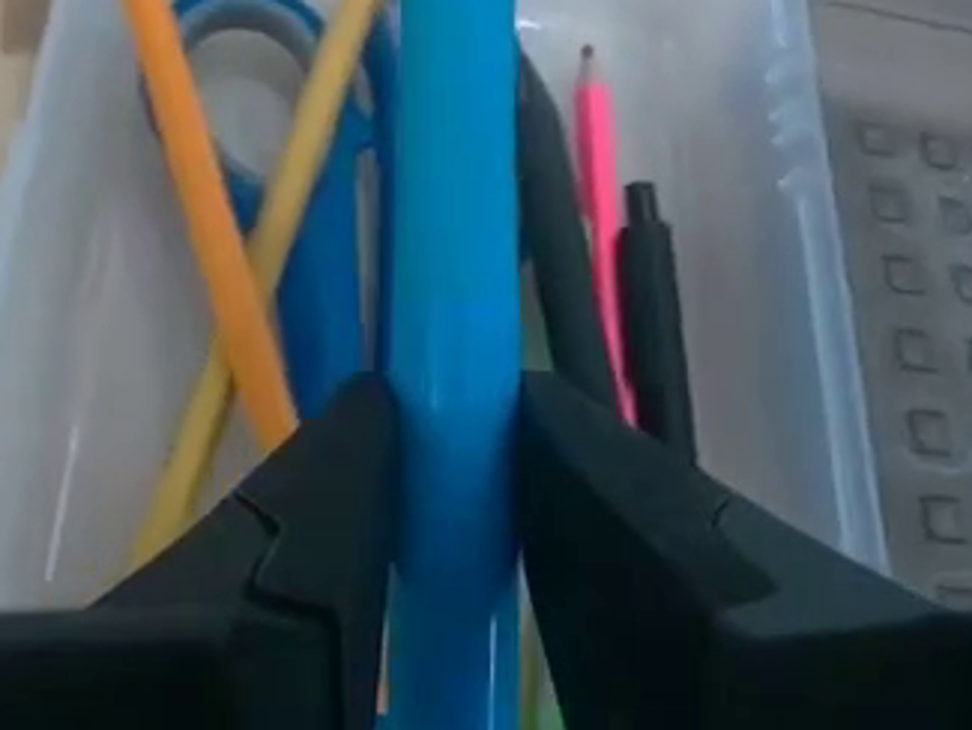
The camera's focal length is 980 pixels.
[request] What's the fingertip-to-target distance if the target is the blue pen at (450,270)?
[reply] 1.9 centimetres
